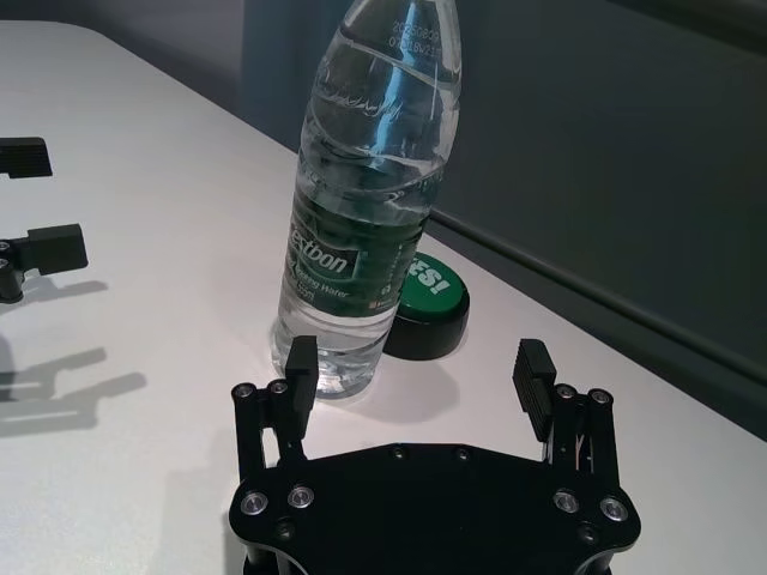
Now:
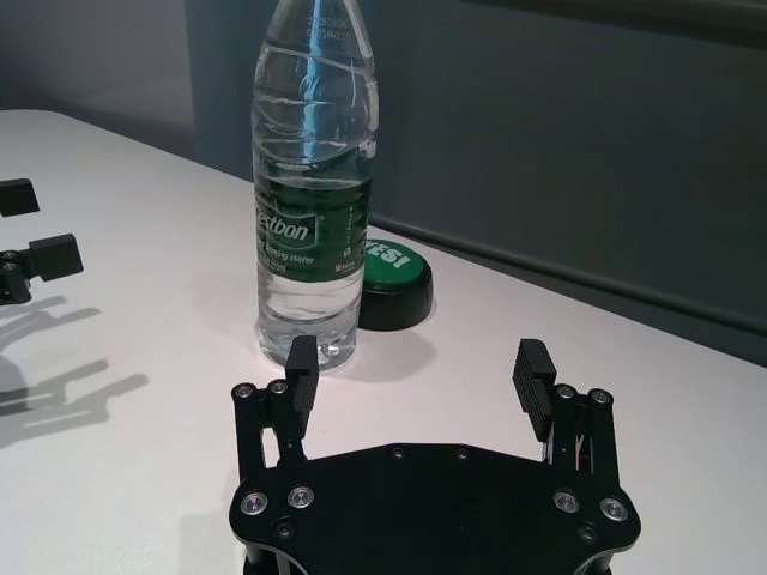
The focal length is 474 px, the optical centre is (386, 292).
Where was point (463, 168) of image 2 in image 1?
[515, 163]
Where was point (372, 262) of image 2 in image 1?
[408, 283]
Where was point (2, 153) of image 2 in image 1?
[33, 75]
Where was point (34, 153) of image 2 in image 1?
[66, 80]
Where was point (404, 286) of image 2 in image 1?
[438, 317]
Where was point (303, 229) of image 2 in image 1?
[342, 261]
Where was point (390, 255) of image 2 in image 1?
[428, 277]
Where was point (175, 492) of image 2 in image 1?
[155, 531]
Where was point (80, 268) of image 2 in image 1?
[85, 264]
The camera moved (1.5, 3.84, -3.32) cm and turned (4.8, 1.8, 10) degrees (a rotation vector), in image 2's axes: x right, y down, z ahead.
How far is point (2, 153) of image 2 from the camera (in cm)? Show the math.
Match in image 1: (33, 75)
Lens distortion: small
Without the rotation = (33, 75) rotated by (-4.8, -1.8, -10) degrees = (-9, 181)
Disparity in y = 181 - 153 = 28 px
Pixels from centre = 181 - 292 = -111 px
Depth = (focal length · move down - pixels from centre · move ahead) / disparity = (474 · 3.84 - (-111) · (-3.32)) / 28 = (1820.16 - 368.52) / 28 = 1451.64 / 28 = 51.8 cm
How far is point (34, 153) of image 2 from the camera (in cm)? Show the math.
Match in image 1: (66, 80)
Lens distortion: small
Without the rotation = (66, 80) rotated by (-4.8, -1.8, -10) degrees = (25, 180)
Disparity in y = 180 - 153 = 27 px
Pixels from centre = 180 - 292 = -112 px
Depth = (focal length · move down - pixels from centre · move ahead) / disparity = (474 · 3.84 - (-112) · (-3.32)) / 27 = (1820.16 - 371.84) / 27 = 1448.32 / 27 = 53.6 cm
